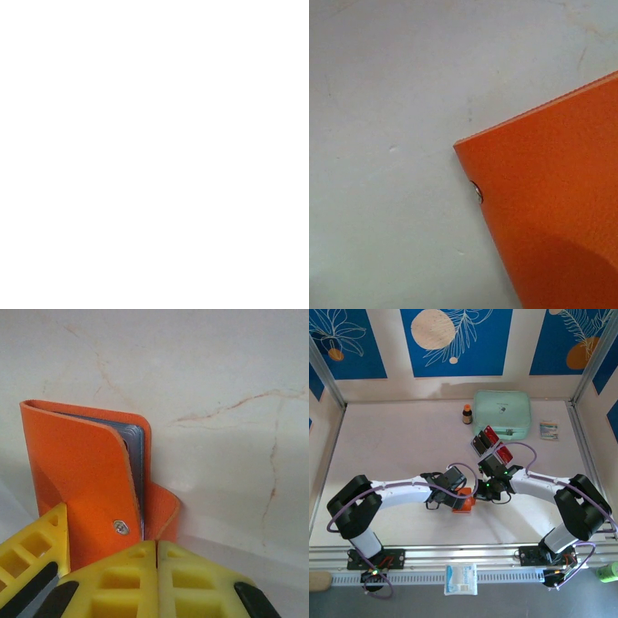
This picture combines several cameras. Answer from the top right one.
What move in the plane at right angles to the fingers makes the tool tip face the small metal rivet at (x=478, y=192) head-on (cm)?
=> right: 0.9 cm / up: 2.2 cm
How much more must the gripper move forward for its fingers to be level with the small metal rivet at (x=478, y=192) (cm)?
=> ~1.3 cm
